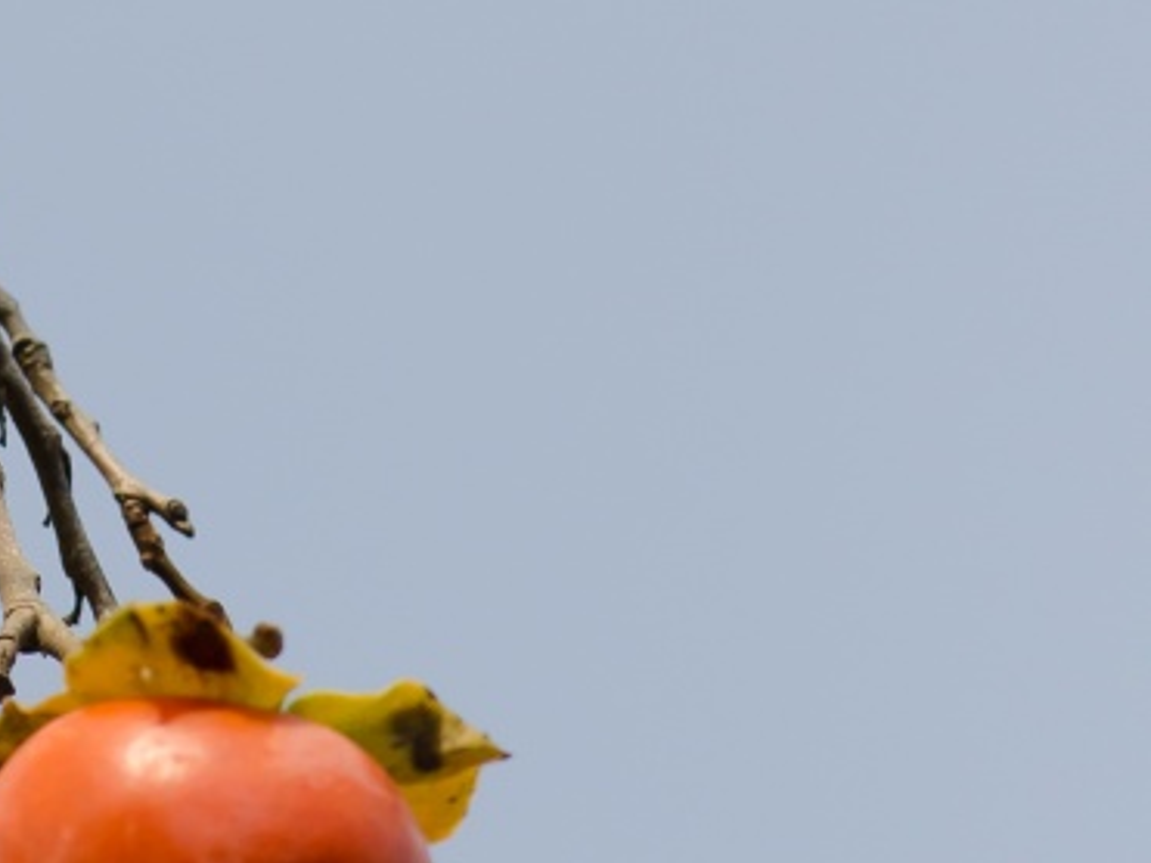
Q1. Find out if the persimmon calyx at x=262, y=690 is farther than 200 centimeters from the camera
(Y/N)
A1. N

